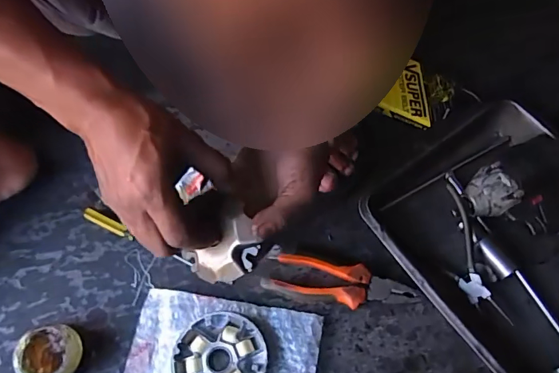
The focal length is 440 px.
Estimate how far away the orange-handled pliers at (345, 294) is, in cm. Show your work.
Edges: (264, 277), (403, 303)
True span across the view ≈ 15.7 cm
Span in the image = √((403 - 264)² + (303 - 277)²) = 141 px
Distance = focal length × true span / span in the image = 440 × 15.7 / 141 = 49.0 cm
